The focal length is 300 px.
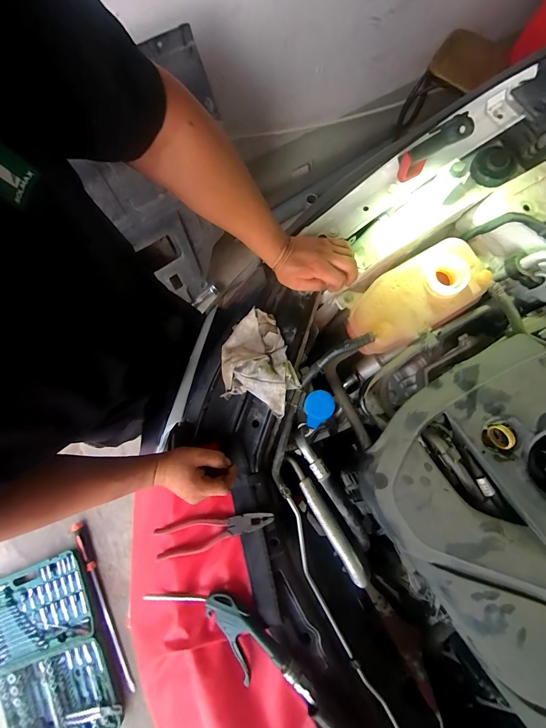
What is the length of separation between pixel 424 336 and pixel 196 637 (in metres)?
0.584

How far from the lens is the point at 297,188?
61.63 inches

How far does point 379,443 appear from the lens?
1.493ft

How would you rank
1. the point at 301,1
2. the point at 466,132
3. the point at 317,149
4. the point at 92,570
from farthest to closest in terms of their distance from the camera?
the point at 317,149, the point at 92,570, the point at 301,1, the point at 466,132

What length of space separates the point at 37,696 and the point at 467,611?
1675 mm

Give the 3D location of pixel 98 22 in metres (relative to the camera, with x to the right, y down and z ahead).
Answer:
(-0.127, -0.248, 0.219)

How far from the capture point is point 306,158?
1.525 m

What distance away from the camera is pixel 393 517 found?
1.414 feet

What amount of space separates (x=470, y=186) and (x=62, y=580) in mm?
1797

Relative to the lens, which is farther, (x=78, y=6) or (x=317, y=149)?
(x=317, y=149)

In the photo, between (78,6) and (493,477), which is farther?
(493,477)

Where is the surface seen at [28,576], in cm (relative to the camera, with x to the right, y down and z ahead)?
(-99.6, 86.5, 123.0)

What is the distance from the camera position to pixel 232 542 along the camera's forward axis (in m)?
0.517

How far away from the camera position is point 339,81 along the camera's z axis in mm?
1276

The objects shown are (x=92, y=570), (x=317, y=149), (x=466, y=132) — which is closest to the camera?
(x=466, y=132)

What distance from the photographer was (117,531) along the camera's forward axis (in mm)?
1269

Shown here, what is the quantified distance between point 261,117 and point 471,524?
1487mm

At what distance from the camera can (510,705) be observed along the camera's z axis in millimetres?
416

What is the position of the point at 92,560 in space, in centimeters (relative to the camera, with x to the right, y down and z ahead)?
(-73.9, 80.5, 123.5)

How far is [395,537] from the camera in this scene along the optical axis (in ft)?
1.464

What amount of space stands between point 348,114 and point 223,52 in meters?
0.690

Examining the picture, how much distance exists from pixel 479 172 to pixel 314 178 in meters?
1.222

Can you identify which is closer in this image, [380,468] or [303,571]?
[380,468]
